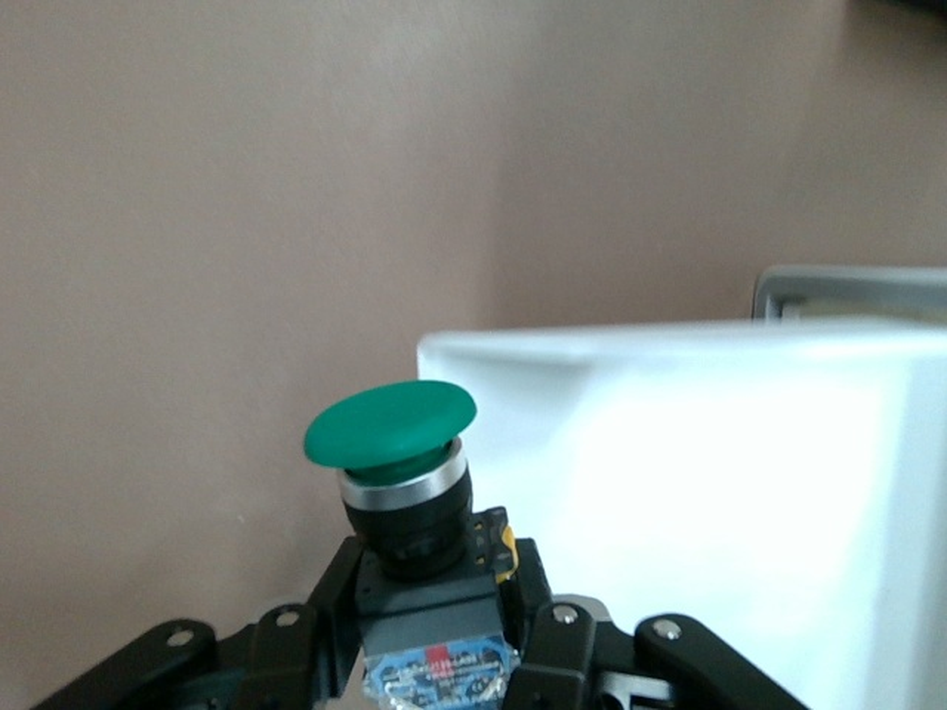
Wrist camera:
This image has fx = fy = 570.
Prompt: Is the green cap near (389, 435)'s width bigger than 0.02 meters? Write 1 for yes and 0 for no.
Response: 1

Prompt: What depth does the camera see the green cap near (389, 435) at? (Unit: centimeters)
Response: 11.9 centimeters

